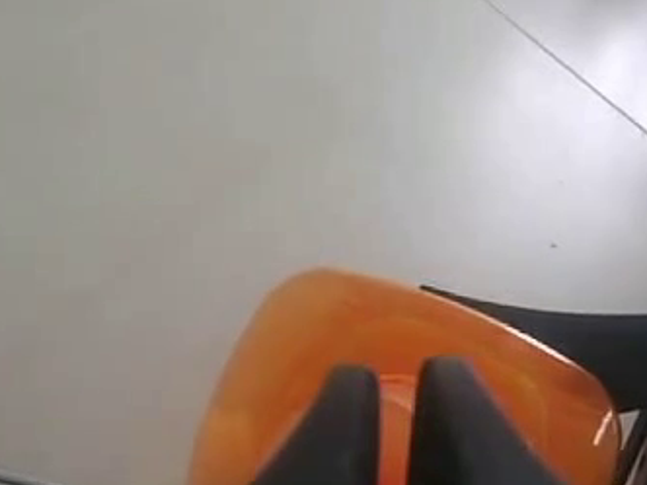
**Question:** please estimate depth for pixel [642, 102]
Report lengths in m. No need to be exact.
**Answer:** About 0.70 m.

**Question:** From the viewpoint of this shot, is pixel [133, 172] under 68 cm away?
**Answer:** yes

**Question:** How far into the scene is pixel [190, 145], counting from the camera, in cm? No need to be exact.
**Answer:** The camera is 46 cm from pixel [190, 145].

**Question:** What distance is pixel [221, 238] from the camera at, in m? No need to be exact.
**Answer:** Maybe 0.43 m.

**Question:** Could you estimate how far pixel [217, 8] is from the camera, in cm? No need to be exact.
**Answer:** It's 53 cm away.

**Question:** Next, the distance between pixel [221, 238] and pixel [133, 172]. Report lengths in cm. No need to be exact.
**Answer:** About 5 cm.

